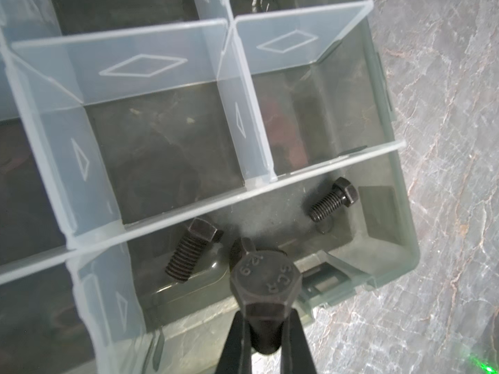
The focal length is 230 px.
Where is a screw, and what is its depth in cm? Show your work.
Location: (343, 195)
Edge pixels: (314, 222), (352, 184)
Size in the image = √((352 − 314)² + (222 − 184)²) = 54 px
True size ≈ 3.7 cm
Distance = focal length × true size ÷ size in the image = 230 × 3.7 ÷ 54 = 15.8 cm
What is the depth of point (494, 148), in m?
0.222
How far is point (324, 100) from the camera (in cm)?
16.4
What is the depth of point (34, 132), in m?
0.074
